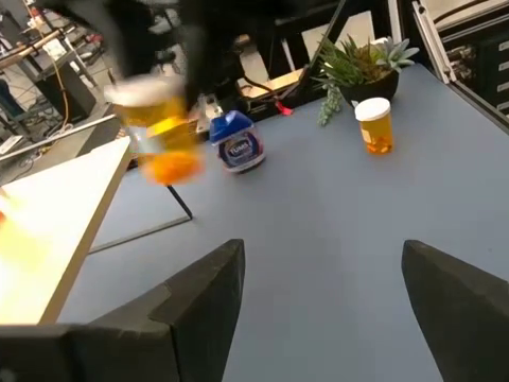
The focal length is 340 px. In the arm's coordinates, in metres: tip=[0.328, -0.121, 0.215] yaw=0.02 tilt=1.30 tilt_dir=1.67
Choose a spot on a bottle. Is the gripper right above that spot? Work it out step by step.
Bottle: at (147, 102)
Where the gripper would land: below the picture
Error right in the picture ≈ -0.096 m
Error up in the picture ≈ 0.126 m
Picture right, in the arm's axes = (cos(yaw), sin(yaw)) = (cos(0.02), sin(0.02)) = (1.000, 0.020)
Picture up, in the arm's axes = (-sin(yaw), cos(yaw)) = (-0.020, 1.000)
Move = error right · picture right + error up · picture up = -0.096 · (1.000, 0.020) + 0.126 · (-0.020, 1.000) = (-0.099, 0.124) m
Target = tip + move = (0.328, -0.121) + (-0.099, 0.124) = (0.229, 0.003) m
Distance to move = √((-0.099)² + 0.124²) = 0.159 m
Lined up (within 0.02 m)? 0.159 ≥ 0.02, so no
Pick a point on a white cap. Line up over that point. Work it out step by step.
White cap: at (371, 109)
Where the gripper would land: below the picture
Error right in the picture ≈ 0.062 m
Error up in the picture ≈ 0.351 m
Picture right, in the arm's axes = (cos(yaw), sin(yaw)) = (cos(0.02), sin(0.02)) = (1.000, 0.020)
Picture up, in the arm's axes = (-sin(yaw), cos(yaw)) = (-0.020, 1.000)
Move = error right · picture right + error up · picture up = 0.062 · (1.000, 0.020) + 0.351 · (-0.020, 1.000) = (0.055, 0.352) m
Target = tip + move = (0.328, -0.121) + (0.055, 0.352) = (0.383, 0.231) m
Distance to move = √(0.055² + 0.352²) = 0.356 m
Lined up to begin with (within 0.02 m)? 0.356 ≥ 0.02, so no
